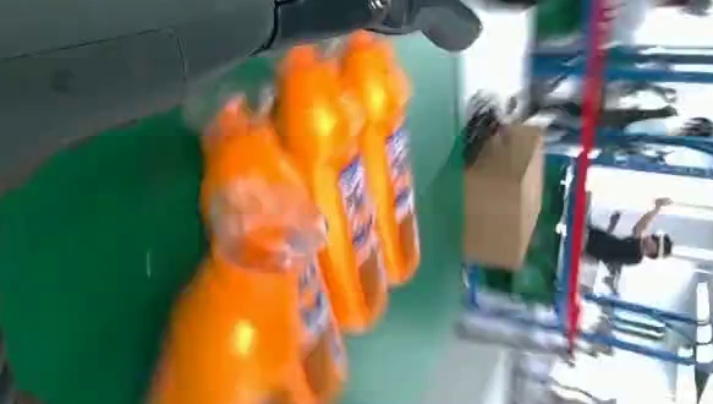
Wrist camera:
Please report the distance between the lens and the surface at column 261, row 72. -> Roughly 43.3 cm
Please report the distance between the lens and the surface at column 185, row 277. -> Roughly 39.7 cm
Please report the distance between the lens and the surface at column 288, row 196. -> Roughly 37.0 cm
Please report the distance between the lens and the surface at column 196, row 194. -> Roughly 39.2 cm
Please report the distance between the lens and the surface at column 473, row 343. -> Roughly 197.8 cm
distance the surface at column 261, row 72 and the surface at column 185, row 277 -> Roughly 17.5 cm
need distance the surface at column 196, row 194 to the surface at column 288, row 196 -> Roughly 7.5 cm
